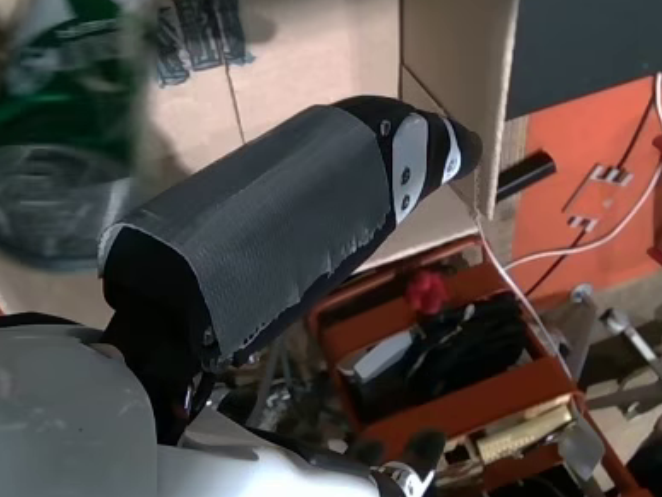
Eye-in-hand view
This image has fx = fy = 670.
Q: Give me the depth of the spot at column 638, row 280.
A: The camera is 2080 mm from the spot at column 638, row 280.
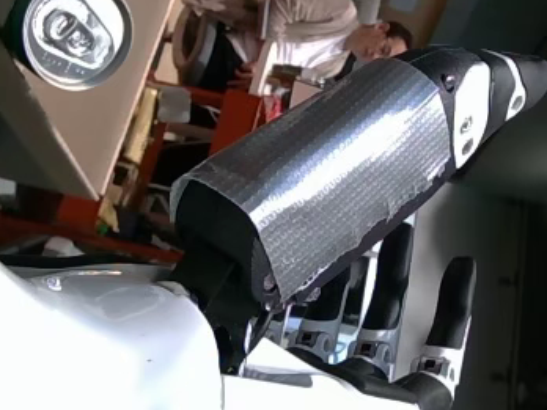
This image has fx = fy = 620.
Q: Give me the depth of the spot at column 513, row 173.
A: The camera is 5517 mm from the spot at column 513, row 173.
